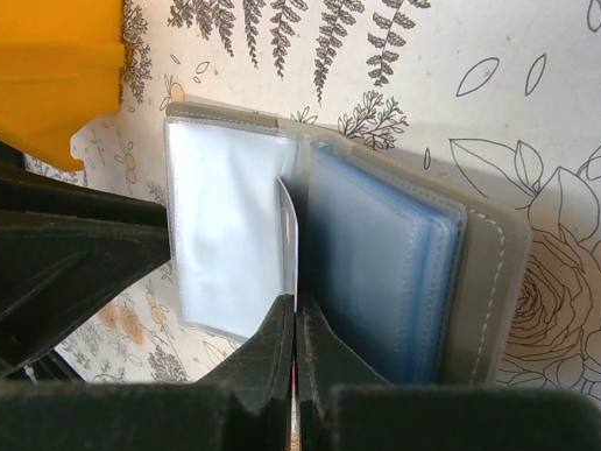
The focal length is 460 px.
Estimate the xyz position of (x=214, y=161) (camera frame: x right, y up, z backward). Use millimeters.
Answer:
(-32, 24, -173)

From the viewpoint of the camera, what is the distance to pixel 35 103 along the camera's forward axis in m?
0.188

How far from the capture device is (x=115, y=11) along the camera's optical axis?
0.200 metres

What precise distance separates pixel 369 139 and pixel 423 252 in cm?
5.1

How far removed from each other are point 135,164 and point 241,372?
0.594ft

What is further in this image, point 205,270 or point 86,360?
point 86,360

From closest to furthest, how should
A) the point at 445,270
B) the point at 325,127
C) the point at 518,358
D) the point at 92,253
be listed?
1. the point at 445,270
2. the point at 518,358
3. the point at 325,127
4. the point at 92,253

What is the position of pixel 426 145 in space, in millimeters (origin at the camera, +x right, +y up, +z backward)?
(35, 22, -127)

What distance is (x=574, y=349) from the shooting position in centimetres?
11.4

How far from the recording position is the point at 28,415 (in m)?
0.032

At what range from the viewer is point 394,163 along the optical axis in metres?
0.134

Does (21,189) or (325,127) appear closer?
(325,127)

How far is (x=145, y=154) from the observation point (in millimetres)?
229

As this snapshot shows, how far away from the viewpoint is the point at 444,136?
12.3 centimetres

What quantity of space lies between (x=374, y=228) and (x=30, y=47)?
150mm

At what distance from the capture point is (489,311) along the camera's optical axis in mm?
102

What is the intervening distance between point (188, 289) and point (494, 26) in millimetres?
153

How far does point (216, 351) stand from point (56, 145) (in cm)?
12.5

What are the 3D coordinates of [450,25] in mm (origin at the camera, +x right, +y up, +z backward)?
(37, 49, -114)

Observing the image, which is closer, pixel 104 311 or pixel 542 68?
pixel 542 68

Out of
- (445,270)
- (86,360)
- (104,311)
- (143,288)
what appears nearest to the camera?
(445,270)

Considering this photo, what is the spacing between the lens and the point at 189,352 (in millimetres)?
257

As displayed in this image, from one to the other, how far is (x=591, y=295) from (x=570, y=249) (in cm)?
1.2
